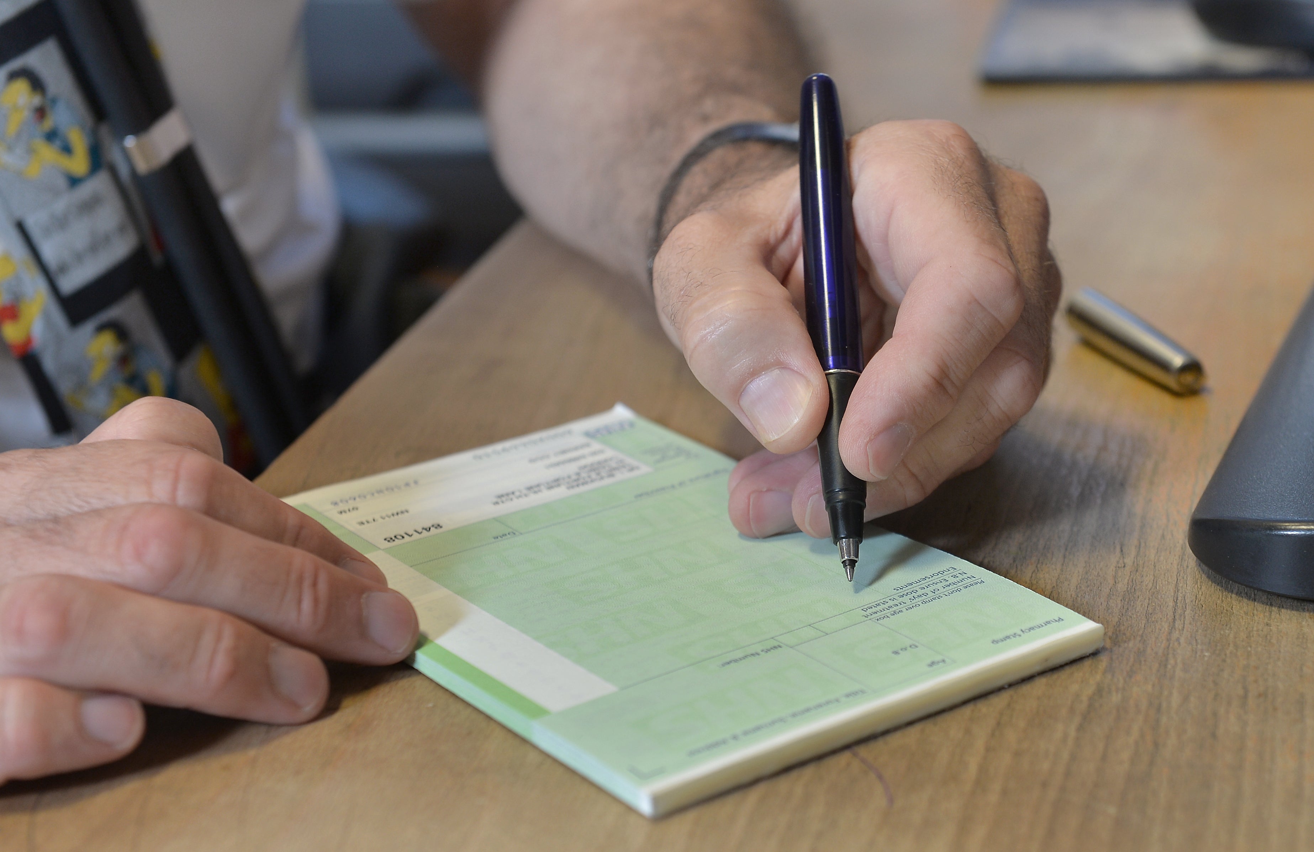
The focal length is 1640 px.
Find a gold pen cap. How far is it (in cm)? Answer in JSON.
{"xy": [1133, 342], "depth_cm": 45.7}
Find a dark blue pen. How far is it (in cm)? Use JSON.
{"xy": [830, 295], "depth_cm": 36.9}
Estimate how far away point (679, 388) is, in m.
0.455
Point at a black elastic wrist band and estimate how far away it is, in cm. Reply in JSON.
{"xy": [702, 151], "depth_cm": 49.2}
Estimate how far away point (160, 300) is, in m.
0.507
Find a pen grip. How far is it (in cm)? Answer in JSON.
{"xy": [833, 467], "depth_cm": 34.9}
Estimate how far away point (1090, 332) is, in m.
0.471
